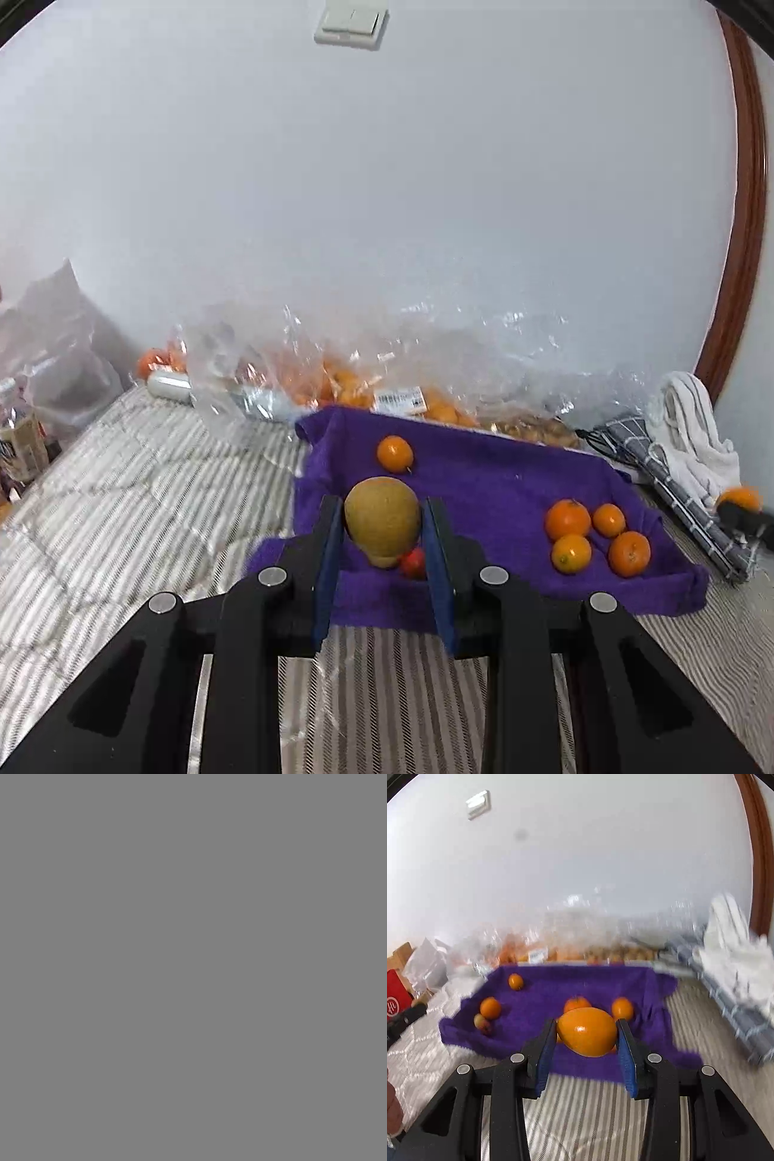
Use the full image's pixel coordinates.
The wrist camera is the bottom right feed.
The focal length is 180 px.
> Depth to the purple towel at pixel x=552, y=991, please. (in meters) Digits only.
0.344
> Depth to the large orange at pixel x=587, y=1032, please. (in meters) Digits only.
0.098
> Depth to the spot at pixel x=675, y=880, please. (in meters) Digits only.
0.380
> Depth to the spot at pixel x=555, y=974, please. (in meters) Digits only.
0.371
